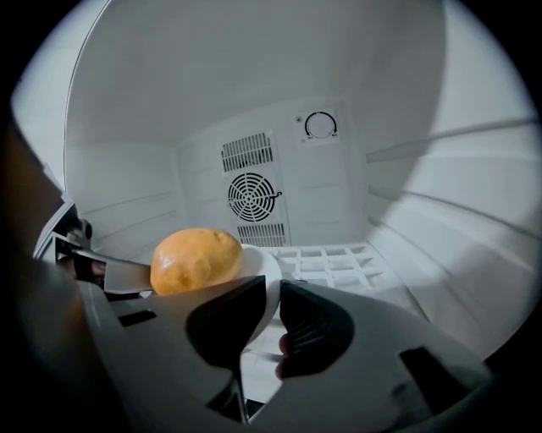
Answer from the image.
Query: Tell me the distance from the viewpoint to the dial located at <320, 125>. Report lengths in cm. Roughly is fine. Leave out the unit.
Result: 15
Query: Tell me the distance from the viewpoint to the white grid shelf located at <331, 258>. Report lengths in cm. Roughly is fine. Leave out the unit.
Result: 15
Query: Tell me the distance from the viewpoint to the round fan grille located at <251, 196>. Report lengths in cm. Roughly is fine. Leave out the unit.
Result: 19
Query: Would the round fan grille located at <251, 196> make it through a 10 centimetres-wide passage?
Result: yes
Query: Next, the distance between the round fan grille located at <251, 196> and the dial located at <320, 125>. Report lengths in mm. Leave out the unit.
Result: 147
